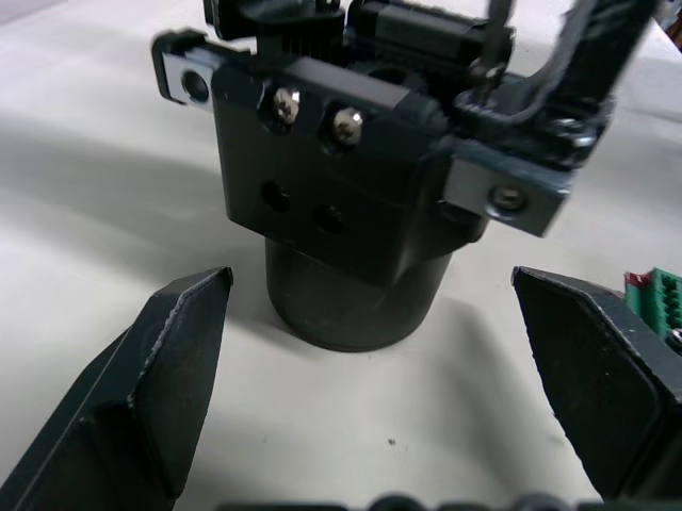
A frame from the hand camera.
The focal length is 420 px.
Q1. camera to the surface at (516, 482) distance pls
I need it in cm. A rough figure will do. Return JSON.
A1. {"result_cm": 9}

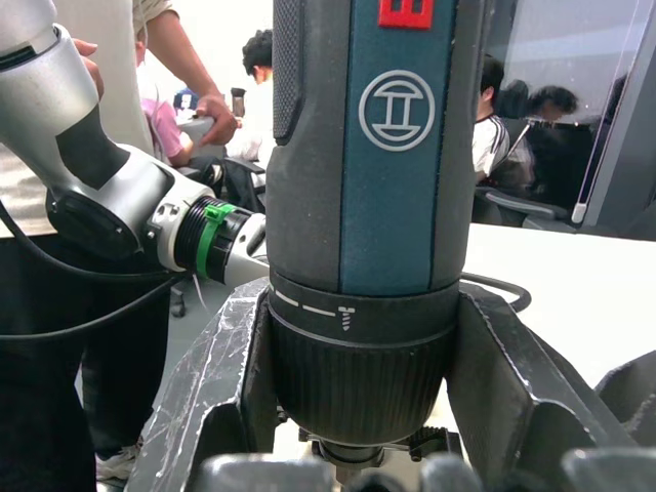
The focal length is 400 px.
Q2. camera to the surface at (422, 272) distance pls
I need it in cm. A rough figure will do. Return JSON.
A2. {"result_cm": 7}

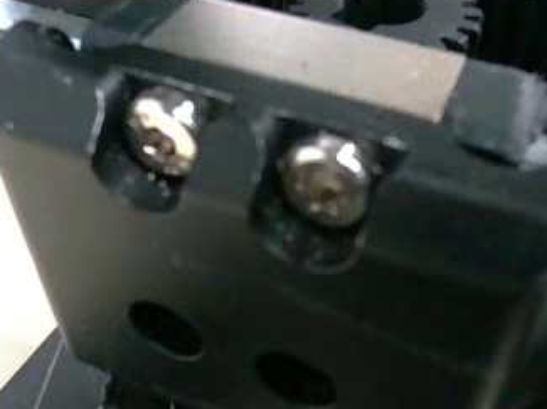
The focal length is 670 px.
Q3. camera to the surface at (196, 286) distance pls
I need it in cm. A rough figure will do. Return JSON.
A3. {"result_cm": 5}

